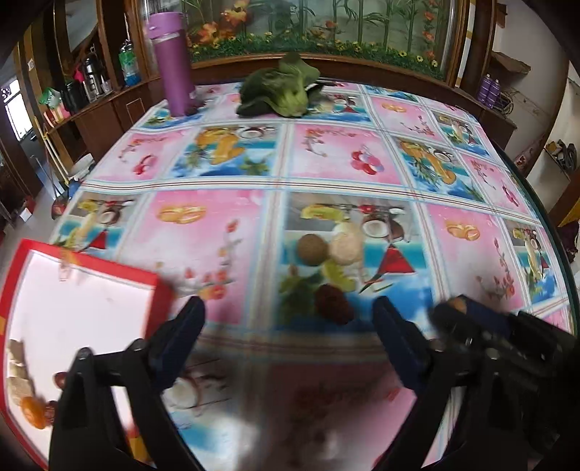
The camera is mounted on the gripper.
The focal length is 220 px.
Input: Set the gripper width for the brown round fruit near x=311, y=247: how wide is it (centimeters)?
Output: 2.4cm
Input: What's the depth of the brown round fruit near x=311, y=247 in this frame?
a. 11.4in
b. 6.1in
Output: b.
